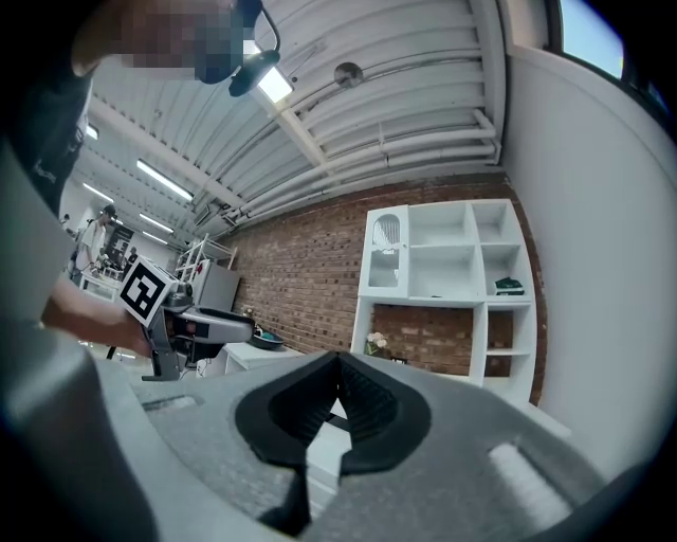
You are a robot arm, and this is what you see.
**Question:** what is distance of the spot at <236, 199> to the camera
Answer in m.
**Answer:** The camera is 2.728 meters from the spot at <236, 199>.

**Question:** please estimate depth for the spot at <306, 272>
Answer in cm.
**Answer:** 176.9 centimeters, roughly.

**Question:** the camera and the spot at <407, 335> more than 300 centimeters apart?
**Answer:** No.

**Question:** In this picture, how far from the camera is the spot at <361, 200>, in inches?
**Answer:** That's 69.2 inches.

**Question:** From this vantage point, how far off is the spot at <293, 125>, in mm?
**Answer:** Its depth is about 1308 millimeters.

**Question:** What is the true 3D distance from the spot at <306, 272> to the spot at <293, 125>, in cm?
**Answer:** Roughly 162.7 centimeters.

